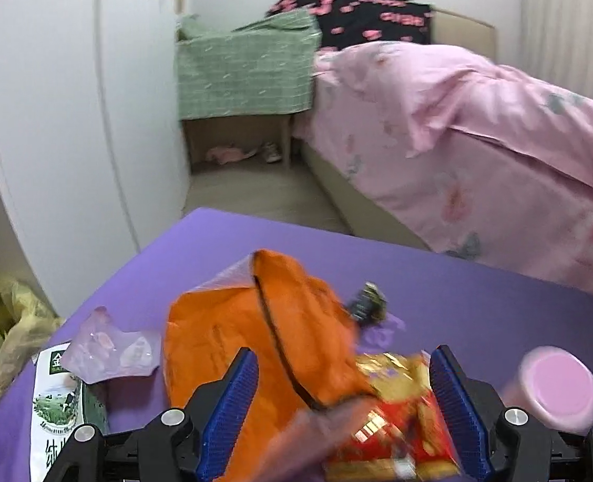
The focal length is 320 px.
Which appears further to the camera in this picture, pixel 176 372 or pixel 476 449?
pixel 176 372

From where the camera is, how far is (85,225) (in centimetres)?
50.5

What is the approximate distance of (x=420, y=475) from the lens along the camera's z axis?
0.125 metres

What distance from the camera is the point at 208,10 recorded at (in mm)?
1576

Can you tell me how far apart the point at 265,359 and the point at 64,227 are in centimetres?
45.4

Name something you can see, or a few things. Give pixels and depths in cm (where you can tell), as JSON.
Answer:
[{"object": "mat", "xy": [475, 297], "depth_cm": 25.7}, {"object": "orange wrapper", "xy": [259, 333], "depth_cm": 17.6}, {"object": "red-and-gold wrapper", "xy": [396, 433], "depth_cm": 14.4}, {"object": "pink-lidded cup", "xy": [559, 386], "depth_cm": 11.1}, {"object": "clear plastic wrapper", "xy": [112, 349]}]

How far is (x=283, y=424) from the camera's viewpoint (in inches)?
5.12

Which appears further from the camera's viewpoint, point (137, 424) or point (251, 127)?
point (251, 127)

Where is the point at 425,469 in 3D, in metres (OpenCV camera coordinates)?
(0.062, 0.116, 0.127)

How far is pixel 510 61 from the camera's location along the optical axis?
1974 millimetres

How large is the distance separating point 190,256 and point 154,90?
981 mm

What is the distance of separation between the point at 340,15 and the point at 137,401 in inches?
81.11

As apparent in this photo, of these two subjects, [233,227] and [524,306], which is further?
[233,227]

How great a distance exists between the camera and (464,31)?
1.763 metres

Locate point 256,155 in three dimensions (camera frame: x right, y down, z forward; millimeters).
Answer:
(-267, -550, 2050)

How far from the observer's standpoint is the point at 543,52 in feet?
5.517

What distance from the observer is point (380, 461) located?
0.447 feet

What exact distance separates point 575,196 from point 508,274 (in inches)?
6.78
